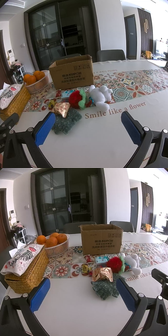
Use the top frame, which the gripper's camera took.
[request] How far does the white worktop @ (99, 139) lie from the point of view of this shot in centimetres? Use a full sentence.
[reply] The camera's distance to the white worktop @ (99, 139) comes out to 19.9 centimeters.
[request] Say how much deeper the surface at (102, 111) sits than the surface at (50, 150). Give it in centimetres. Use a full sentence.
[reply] Compared with the surface at (50, 150), the surface at (102, 111) is farther from the lens by 11.5 centimeters.
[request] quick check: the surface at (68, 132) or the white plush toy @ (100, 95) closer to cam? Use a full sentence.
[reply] Of the surface at (68, 132) and the white plush toy @ (100, 95), the one in front from the camera's view is the surface at (68, 132).
